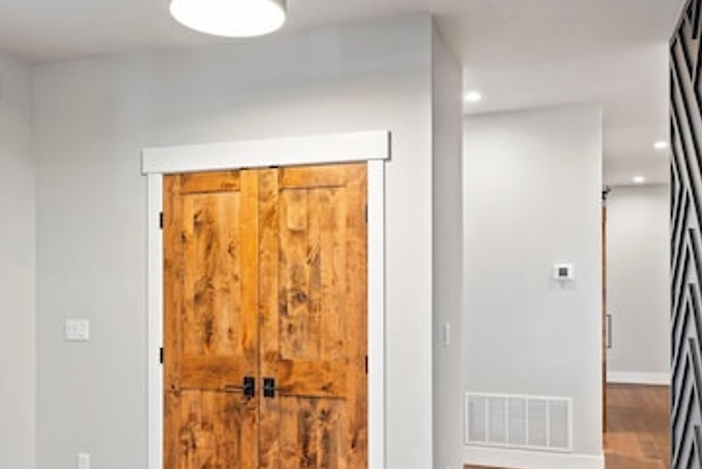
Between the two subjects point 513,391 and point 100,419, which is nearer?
point 100,419

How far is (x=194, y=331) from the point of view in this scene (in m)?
3.58

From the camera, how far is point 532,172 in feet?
16.4

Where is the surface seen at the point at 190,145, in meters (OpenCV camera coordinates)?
(-0.88, -0.48, 3.66)

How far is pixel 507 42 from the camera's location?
3.59 m

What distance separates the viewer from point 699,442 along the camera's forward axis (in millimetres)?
2633

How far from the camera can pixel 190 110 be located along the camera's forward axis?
3702 mm

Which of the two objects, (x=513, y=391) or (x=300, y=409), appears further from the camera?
(x=513, y=391)

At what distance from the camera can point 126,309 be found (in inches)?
149

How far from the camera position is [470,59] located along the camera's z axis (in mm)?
3899

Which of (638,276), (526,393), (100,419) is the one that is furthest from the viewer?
(638,276)

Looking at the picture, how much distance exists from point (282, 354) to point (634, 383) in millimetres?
6881

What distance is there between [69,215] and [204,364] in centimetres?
126

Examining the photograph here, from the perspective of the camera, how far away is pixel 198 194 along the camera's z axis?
3625 millimetres

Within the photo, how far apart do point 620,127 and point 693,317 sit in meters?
3.18

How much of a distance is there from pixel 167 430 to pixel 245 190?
4.62 ft

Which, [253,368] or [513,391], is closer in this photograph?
[253,368]

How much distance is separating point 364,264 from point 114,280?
154cm

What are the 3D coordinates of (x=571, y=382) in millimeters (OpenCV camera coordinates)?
(1646, 1102, 4746)

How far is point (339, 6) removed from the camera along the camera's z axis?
3.15m

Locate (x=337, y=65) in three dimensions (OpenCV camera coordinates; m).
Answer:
(-0.07, -0.85, 3.38)

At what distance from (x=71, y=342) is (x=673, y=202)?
348 centimetres

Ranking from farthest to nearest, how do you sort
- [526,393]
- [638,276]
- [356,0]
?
[638,276], [526,393], [356,0]
